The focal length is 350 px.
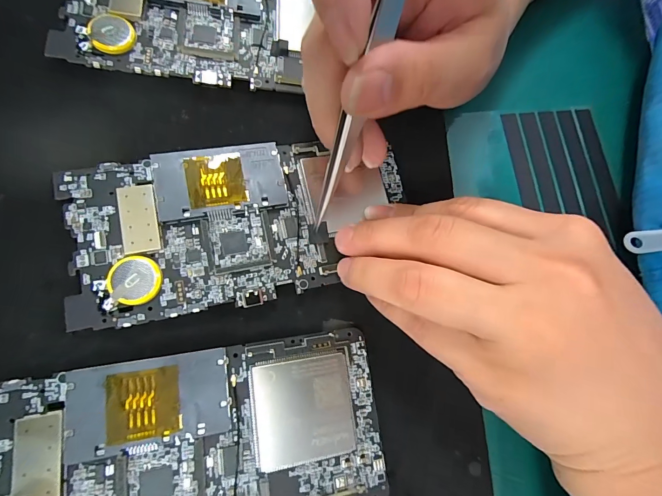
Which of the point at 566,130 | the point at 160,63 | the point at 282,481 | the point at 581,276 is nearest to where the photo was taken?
the point at 581,276

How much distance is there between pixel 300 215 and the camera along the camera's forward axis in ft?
0.558

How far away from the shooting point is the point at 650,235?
0.162m

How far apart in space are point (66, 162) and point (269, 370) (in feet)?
0.425

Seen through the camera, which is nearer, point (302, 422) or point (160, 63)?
point (302, 422)

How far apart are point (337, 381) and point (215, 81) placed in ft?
0.517

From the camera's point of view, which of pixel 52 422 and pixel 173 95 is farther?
pixel 173 95

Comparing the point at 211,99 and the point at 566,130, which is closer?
the point at 211,99

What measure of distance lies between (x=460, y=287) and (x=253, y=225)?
0.314 ft

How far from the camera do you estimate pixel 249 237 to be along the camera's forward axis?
0.162 metres

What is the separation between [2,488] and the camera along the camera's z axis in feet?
0.395

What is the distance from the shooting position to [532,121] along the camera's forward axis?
0.216 meters

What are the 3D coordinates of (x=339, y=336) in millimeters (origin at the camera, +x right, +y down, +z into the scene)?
(4, 41, 162)

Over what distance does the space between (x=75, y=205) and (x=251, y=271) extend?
0.256 feet

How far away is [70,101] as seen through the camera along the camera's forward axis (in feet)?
0.543

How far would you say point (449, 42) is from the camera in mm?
124

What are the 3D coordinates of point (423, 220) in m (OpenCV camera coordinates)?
(0.035, -0.010, 0.131)

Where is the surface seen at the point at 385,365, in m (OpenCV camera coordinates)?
(0.025, 0.055, 0.162)

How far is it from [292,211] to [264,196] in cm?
1.5

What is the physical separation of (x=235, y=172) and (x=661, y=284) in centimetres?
21.0

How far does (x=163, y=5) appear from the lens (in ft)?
0.586

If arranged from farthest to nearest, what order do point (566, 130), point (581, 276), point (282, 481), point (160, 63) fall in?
point (566, 130) > point (160, 63) > point (282, 481) > point (581, 276)

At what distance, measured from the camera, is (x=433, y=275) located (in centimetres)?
12.0
